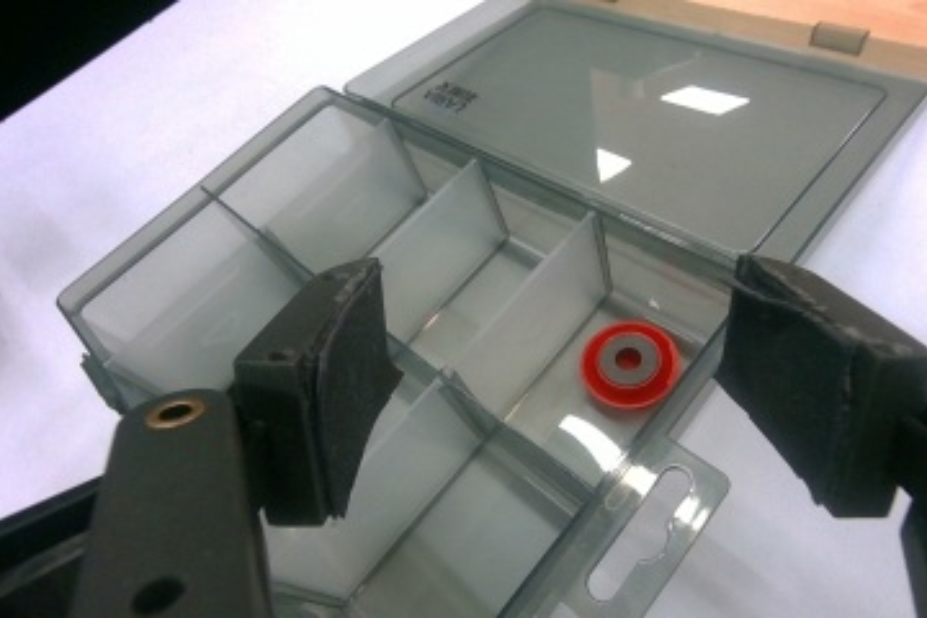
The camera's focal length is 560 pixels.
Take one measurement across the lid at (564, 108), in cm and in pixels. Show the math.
Real span ≈ 23.6 cm
Edge pixels: (360, 77), (874, 156)
Span in the image = √((874 − 360)² + (156 − 77)²) = 520 px
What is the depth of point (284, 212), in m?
0.196
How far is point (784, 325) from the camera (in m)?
0.087
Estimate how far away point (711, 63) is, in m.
0.245
